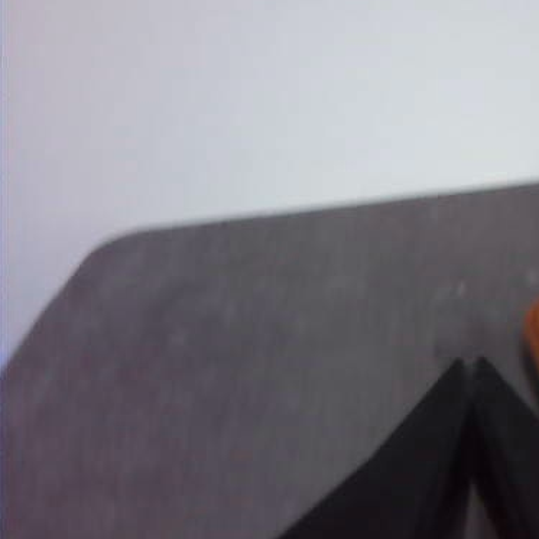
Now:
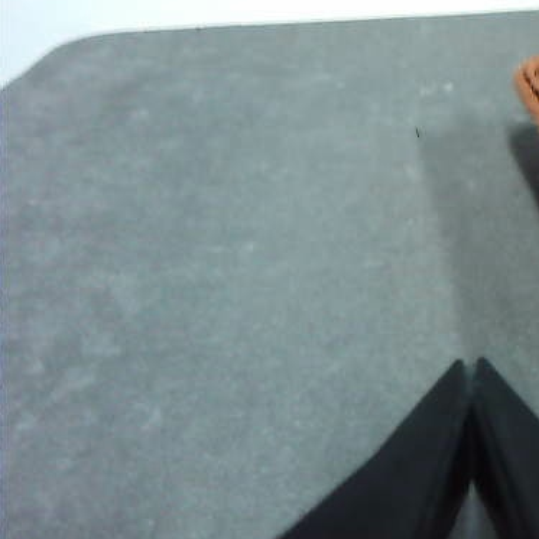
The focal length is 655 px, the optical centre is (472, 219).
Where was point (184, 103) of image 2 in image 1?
[217, 322]
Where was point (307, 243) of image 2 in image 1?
hidden
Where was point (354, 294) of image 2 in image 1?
out of view
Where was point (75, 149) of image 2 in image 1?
[120, 388]
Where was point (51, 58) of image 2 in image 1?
[89, 266]
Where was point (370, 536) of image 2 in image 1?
on the gripper
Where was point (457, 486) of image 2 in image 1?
on the gripper
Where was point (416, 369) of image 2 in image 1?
out of view
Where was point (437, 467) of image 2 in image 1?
on the gripper
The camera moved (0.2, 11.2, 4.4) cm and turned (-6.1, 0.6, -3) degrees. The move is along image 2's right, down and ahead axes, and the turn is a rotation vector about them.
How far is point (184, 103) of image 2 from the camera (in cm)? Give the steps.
In image 1: (217, 322)
Lens distortion: small
Without the rotation = (217, 322) rotated by (6.1, -0.6, 3) degrees = (208, 238)
Parallax in y = 238 - 103 = 135 px
Pixels from centre = 238 - 219 = 19 px
Depth = (focal length * move down - pixels from centre * move ahead) / parallax = (655 * 11.2 - 19 * 4.4) / 135 = (7336 - 83.6) / 135 = 7252.4 / 135 = 53.7 cm
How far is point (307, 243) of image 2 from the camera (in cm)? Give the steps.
In image 1: hidden, so can't triangulate
Depth by eye ≈ 37.0 cm
